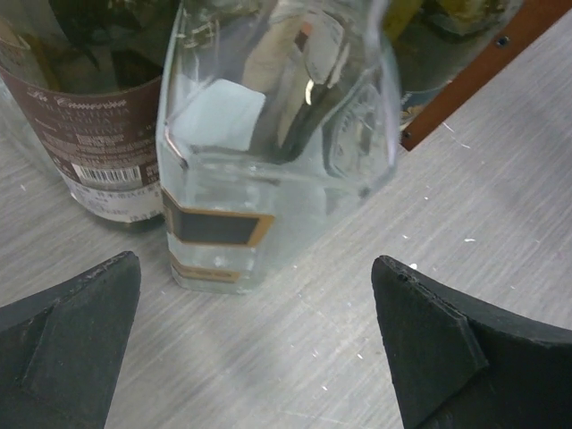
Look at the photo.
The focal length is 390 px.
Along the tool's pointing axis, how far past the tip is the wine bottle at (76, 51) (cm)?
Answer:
Approximately 2.9 cm.
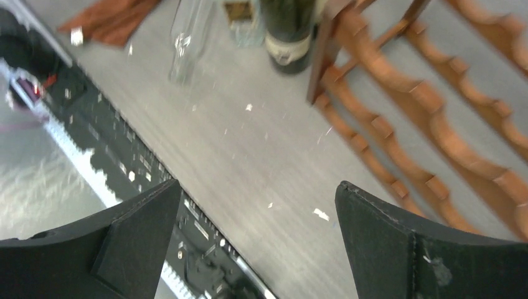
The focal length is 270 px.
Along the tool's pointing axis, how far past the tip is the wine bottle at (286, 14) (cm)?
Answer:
Approximately 26.4 cm.
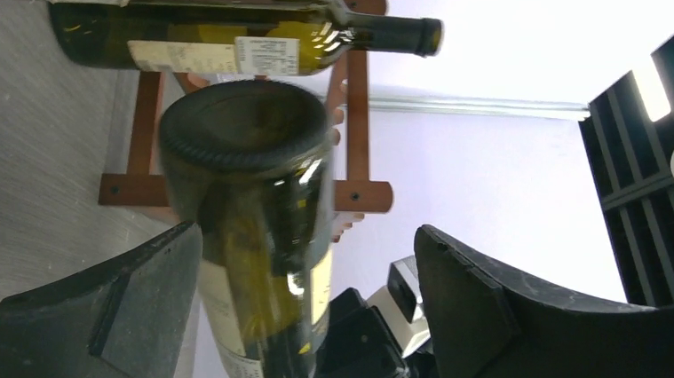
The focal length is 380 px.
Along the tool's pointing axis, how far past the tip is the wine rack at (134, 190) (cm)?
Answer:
Approximately 14.0 cm.
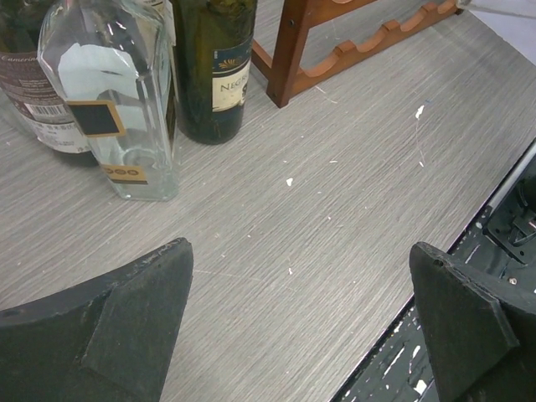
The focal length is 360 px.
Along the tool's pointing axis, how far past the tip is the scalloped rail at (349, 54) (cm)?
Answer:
Approximately 39.3 cm.
